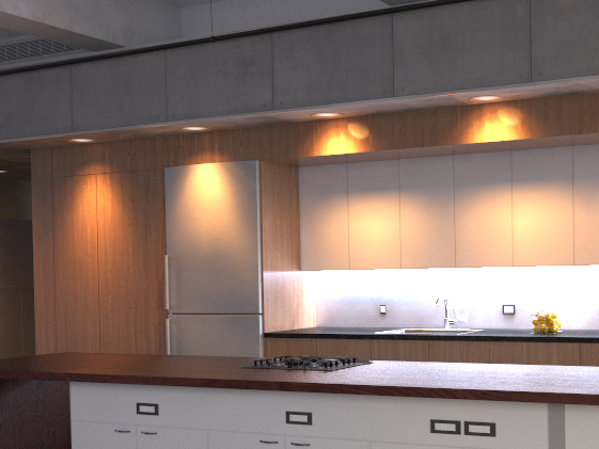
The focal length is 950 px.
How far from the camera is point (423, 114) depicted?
700 centimetres

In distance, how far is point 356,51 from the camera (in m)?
6.76

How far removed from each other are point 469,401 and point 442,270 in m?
3.30

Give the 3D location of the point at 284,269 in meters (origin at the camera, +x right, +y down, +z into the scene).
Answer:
(-0.12, 0.38, 7.99)

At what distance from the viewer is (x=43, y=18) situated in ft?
25.1

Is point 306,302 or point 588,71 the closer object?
point 588,71

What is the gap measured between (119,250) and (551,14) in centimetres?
439

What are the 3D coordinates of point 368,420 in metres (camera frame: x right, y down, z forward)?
(0.35, 1.00, 4.77)

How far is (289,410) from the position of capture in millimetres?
5029

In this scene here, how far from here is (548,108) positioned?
21.2 ft

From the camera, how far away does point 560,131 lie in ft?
21.1

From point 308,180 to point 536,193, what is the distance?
6.75ft

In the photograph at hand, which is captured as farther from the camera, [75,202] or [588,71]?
[75,202]

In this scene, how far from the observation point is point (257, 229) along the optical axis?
7.73 meters

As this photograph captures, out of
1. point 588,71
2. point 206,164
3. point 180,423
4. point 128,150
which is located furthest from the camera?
point 128,150

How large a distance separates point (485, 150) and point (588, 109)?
106 centimetres

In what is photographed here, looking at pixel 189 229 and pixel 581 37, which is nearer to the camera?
pixel 581 37

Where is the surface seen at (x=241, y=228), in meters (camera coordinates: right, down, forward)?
(-0.46, 0.04, 7.80)

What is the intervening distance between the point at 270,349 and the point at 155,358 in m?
1.37

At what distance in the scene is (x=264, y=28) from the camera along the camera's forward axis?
23.2ft

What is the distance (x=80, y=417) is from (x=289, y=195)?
2933 millimetres

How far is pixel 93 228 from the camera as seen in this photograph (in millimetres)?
8744

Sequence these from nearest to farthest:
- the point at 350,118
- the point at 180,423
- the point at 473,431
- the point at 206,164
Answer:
the point at 473,431, the point at 180,423, the point at 350,118, the point at 206,164
